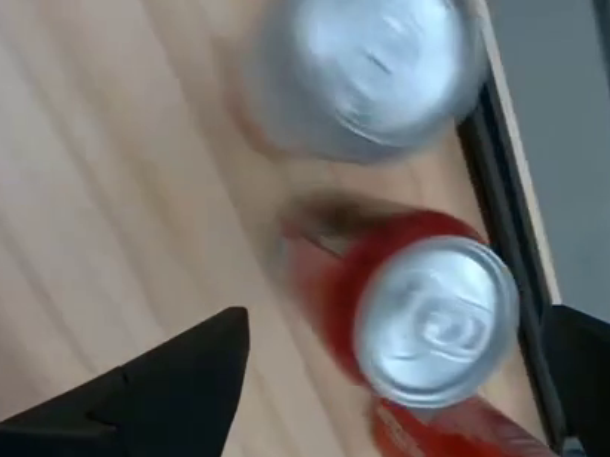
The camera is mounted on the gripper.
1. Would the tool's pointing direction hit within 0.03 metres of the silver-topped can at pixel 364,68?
no
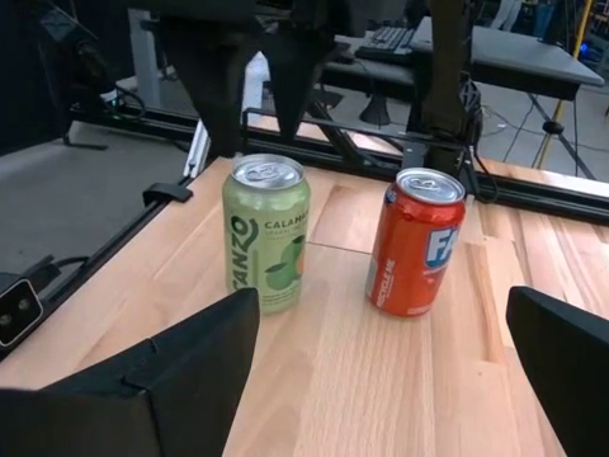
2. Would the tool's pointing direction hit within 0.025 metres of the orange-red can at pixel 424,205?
no
